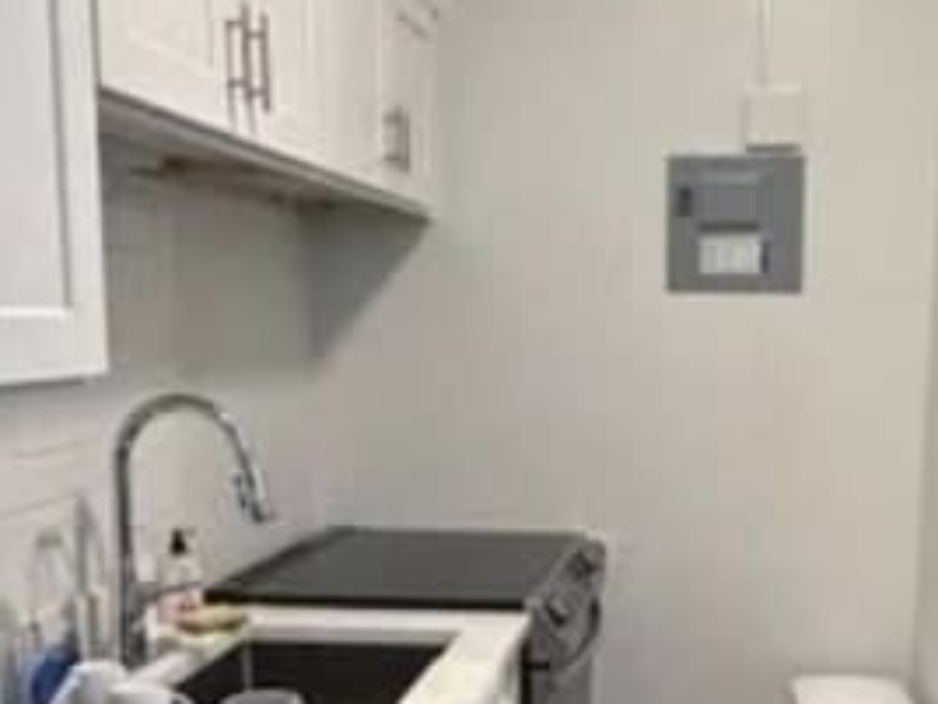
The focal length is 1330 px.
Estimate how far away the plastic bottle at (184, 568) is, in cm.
223.5
